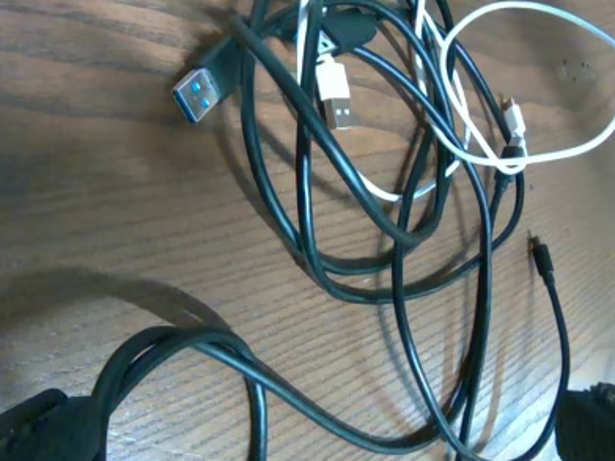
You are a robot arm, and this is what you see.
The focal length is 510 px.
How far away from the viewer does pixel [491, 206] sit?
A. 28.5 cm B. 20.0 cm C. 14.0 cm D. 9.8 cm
A. 28.5 cm

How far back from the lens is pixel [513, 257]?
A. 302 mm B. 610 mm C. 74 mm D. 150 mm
A. 302 mm

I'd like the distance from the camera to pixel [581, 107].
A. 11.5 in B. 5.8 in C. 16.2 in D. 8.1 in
C. 16.2 in

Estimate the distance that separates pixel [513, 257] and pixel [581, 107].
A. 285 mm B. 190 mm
B. 190 mm

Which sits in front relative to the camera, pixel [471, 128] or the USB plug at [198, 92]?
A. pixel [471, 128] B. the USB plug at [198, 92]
B. the USB plug at [198, 92]

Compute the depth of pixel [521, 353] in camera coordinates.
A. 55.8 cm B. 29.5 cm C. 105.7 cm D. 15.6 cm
B. 29.5 cm

